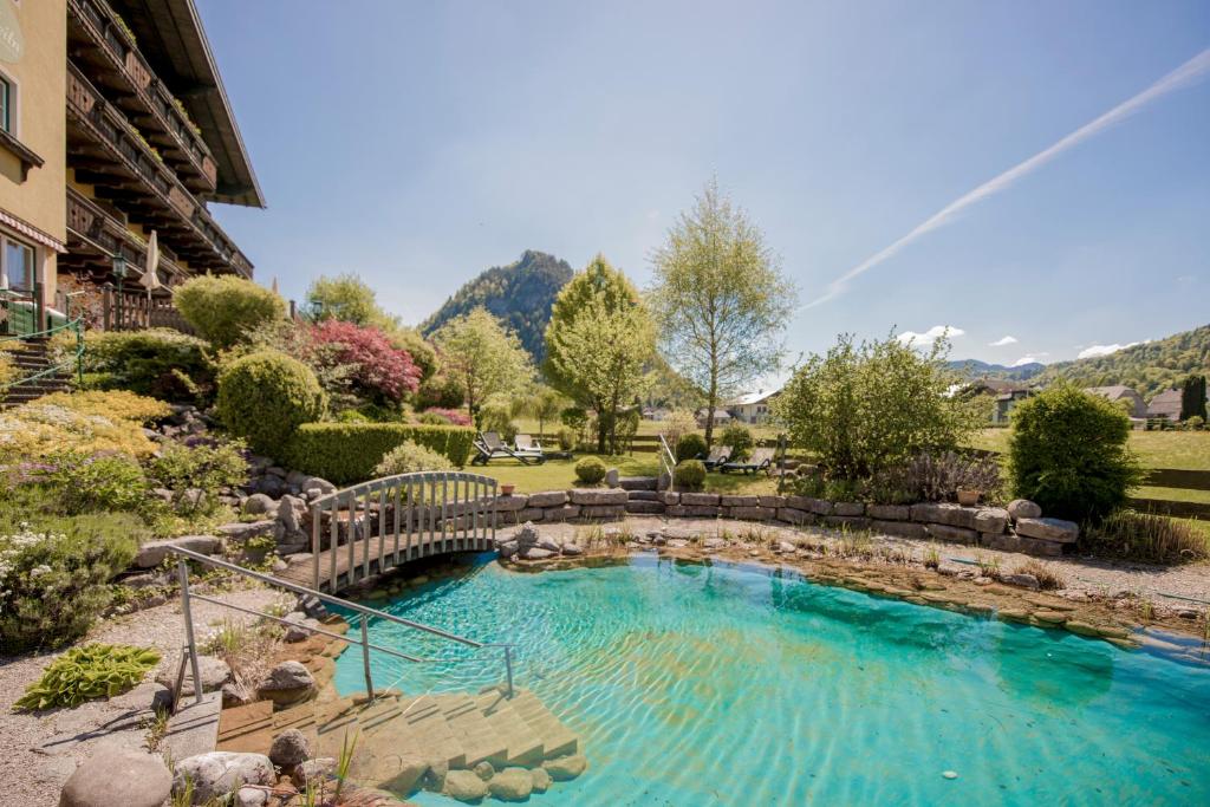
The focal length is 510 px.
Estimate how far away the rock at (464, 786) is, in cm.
356.8
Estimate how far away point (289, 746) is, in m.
3.409
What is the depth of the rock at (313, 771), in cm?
328.3
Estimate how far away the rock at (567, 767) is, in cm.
390.2
